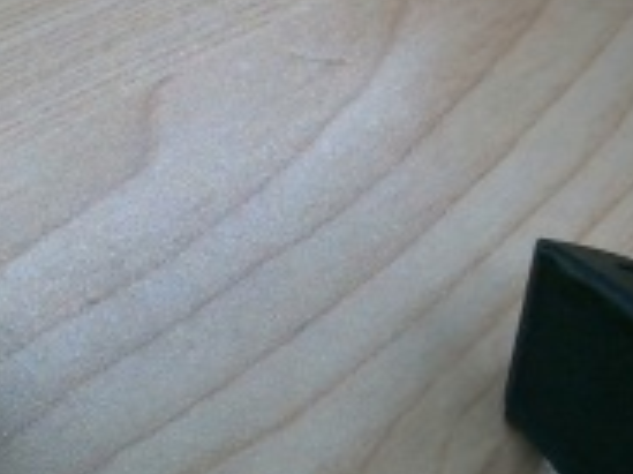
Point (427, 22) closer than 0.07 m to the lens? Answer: No
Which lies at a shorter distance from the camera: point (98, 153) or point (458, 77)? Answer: Point (98, 153)
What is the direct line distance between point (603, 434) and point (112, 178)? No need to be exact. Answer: 0.07 m
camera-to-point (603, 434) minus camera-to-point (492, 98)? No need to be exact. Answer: -0.05 m
